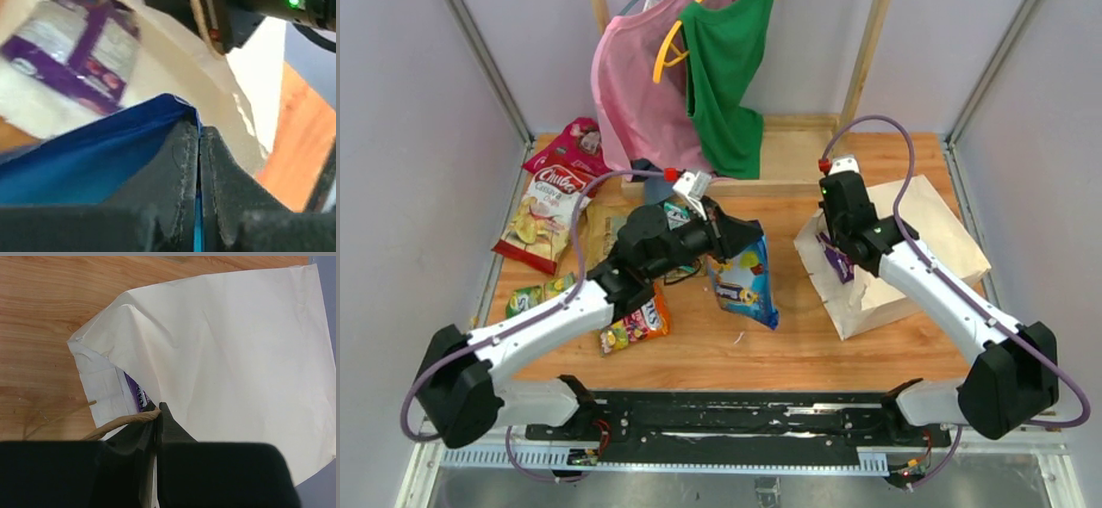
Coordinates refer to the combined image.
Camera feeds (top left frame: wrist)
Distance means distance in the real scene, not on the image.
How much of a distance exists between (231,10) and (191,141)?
6.04 inches

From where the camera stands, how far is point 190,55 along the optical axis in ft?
1.31

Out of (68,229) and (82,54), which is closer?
(68,229)

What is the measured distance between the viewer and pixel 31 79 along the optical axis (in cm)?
45.6

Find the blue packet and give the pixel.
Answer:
(13,184)

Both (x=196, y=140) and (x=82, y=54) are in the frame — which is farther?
(x=82, y=54)

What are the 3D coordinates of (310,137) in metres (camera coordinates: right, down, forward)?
(0.198, 0.016, 0.642)

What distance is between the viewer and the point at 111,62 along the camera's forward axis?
1.561ft

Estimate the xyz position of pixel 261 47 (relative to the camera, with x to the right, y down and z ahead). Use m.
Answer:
(0.089, -0.076, 0.438)

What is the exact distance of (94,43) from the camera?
18.54 inches

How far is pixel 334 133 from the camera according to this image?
2.221 ft

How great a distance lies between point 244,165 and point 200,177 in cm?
30.4

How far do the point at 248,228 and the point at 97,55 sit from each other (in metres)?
0.45

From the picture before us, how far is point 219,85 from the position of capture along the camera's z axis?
1.302 ft

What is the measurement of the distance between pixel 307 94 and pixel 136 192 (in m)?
0.64

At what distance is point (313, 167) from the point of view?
61.7cm

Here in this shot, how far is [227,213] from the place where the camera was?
0.08 m
